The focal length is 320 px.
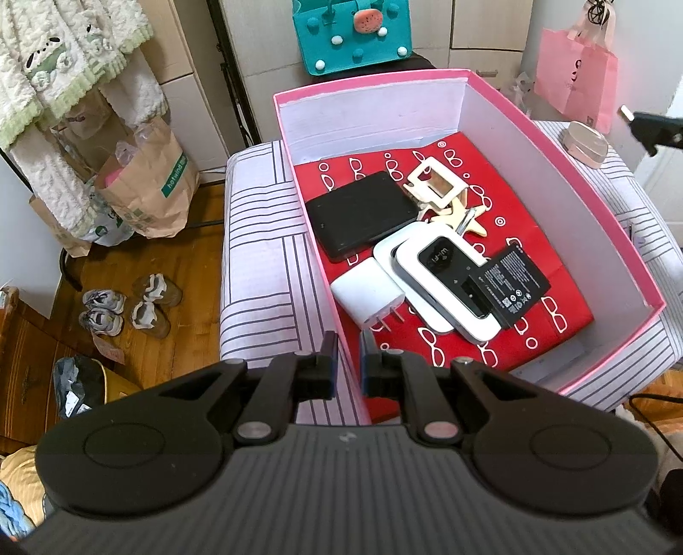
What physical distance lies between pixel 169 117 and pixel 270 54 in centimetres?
48.0

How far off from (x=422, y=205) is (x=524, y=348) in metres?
0.15

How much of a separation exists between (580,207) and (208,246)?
1189mm

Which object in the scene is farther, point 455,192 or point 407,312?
point 455,192

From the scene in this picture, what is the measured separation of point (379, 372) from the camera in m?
0.10

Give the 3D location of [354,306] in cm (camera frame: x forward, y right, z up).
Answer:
(23.4, 0.6, -3.1)

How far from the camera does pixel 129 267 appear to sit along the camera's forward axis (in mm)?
1129

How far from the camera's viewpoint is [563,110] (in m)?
0.75

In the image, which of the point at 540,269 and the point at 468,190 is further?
the point at 468,190

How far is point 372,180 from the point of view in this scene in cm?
28.9

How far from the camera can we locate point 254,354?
245 mm

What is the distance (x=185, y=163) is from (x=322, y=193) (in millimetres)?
904

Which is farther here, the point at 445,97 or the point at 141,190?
the point at 141,190

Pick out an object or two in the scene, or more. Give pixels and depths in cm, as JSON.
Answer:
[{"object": "striped table", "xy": [261, 265], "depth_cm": 28.7}]

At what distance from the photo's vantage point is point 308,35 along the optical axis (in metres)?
0.63

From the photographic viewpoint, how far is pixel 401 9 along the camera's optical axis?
0.62 metres

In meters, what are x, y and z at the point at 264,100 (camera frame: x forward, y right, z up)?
(0.930, -0.269, 0.540)

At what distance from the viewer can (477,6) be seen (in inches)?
29.05
